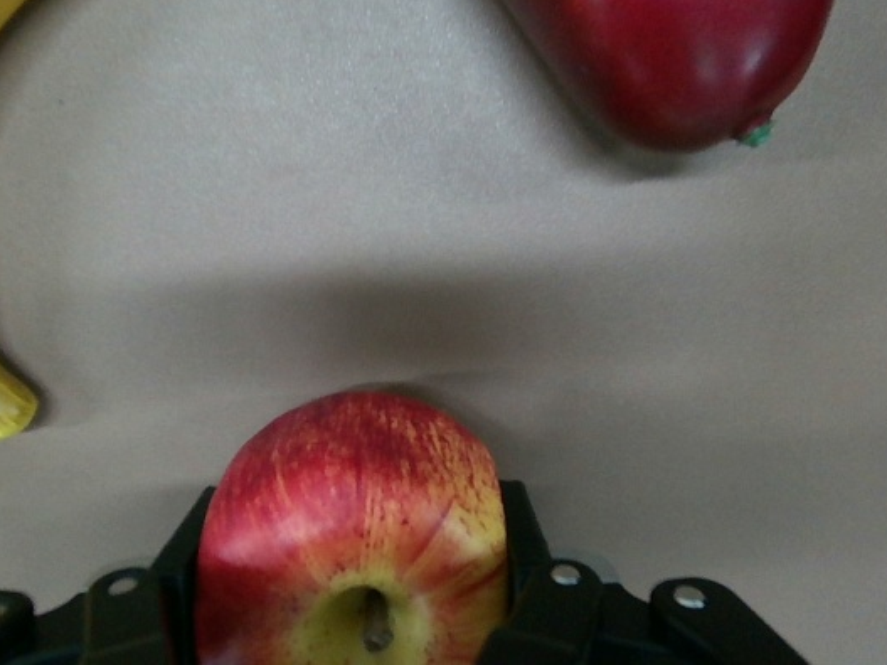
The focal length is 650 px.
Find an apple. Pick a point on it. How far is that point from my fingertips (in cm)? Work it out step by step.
Where the fingertips would meet: pixel (364, 514), depth ≈ 16.4 cm
Apple: pixel (354, 539), depth ≈ 11.9 cm
Forward = object depth - fingertip depth = 11.9 - 16.4 = -4.5 cm
Right of the fingertips ≈ 0.1 cm
Down from the fingertips ≈ -1.2 cm
Distance = √(forward² + right² + down²) = √((-4.5)² + 0.1² + (-1.2)²) = 4.7 cm
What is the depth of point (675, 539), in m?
0.179
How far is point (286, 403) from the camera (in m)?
0.175
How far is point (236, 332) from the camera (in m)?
0.172
